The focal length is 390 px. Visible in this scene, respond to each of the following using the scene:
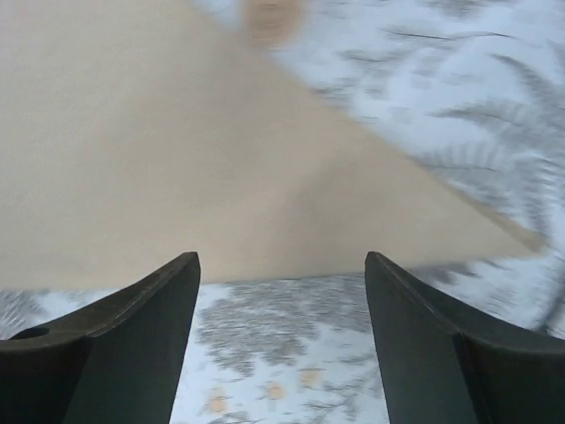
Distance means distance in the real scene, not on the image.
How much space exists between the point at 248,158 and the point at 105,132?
0.322 ft

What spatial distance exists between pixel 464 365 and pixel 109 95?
0.830 ft

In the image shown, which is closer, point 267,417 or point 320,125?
point 320,125

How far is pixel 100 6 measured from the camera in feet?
0.787

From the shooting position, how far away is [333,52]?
22.1cm

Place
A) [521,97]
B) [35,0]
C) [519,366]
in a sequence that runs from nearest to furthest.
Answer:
[519,366] < [521,97] < [35,0]

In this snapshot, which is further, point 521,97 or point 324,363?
point 324,363

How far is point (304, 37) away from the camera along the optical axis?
8.75 inches

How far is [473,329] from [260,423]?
25.0 cm

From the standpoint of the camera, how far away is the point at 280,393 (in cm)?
27.5

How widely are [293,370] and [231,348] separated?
45 millimetres

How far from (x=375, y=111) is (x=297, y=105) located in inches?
1.78

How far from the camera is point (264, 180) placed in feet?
0.798

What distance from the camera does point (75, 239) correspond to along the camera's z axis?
27.8 centimetres

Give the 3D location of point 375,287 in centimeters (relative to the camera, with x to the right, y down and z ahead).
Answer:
(3.2, 2.6, 13.5)

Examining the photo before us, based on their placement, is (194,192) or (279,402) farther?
(279,402)

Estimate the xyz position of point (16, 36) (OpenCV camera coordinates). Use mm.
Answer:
(-173, -114, 254)

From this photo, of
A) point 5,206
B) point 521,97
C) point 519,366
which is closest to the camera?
point 519,366

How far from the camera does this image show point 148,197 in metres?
0.260

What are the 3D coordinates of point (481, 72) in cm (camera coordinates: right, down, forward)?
(10.7, -7.5, 20.9)

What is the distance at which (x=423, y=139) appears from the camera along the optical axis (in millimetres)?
222

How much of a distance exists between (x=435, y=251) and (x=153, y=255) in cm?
18.2

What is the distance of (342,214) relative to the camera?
23.9 centimetres
